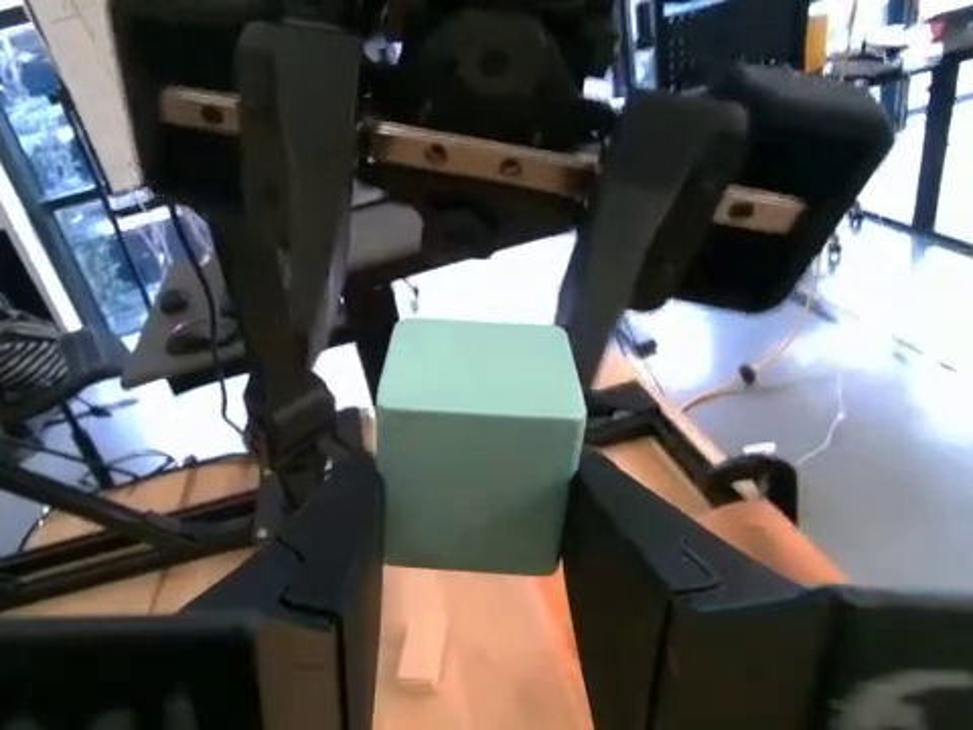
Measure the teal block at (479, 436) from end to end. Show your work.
Physical size ≈ 4.0 cm
Edge pixels: (472, 571), (485, 324)
Size in pixels = √((485 - 472)² + (571 - 324)²) = 247 px
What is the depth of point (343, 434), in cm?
73.6
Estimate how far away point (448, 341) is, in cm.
10.8
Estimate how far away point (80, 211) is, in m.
3.496
